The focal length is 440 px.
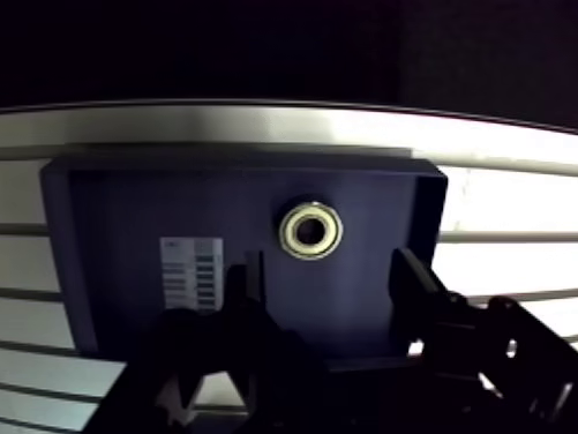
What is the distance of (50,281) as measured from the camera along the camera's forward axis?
257 mm

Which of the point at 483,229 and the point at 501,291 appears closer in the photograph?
the point at 483,229

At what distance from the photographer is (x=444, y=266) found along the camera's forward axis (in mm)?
276

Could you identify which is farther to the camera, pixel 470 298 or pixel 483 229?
pixel 470 298

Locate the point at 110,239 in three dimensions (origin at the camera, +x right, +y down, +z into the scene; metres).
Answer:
(-0.103, 0.013, 0.241)

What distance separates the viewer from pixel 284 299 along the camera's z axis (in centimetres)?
26.8

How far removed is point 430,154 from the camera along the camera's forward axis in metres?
0.24

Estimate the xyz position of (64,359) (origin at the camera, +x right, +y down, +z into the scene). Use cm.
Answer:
(-16.5, 10.6, 28.5)

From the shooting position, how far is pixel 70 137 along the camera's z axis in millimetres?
222

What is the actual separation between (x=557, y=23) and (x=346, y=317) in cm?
23.3

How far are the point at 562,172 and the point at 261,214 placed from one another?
206mm

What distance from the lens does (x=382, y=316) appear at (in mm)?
281

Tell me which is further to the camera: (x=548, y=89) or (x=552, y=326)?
(x=552, y=326)

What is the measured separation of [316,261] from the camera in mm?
259

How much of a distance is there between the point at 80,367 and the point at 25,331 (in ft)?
0.16

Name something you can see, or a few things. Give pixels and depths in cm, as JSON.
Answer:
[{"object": "bearing", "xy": [312, 231], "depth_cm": 24.3}, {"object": "tray", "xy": [111, 231], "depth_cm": 23.9}]

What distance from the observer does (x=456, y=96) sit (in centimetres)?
23.3

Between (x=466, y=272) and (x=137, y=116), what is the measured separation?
227mm
